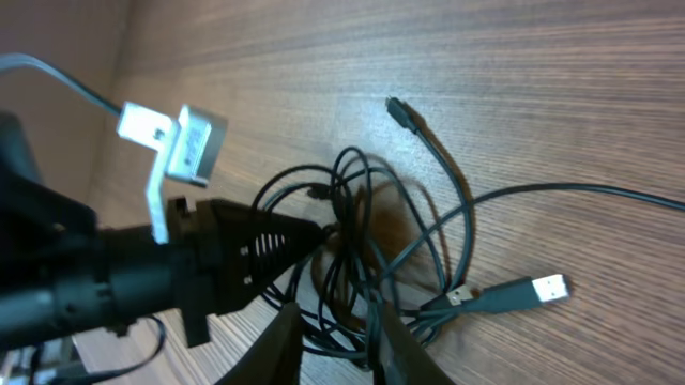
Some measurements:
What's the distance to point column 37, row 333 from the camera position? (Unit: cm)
Approximately 17.4 centimeters

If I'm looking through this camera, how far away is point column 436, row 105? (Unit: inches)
Approximately 9.1 inches

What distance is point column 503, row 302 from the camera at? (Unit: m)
Approximately 0.180 meters

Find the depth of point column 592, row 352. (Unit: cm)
Approximately 16.3 centimeters

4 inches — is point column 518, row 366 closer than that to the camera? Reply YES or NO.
NO

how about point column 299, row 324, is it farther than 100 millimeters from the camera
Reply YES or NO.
NO

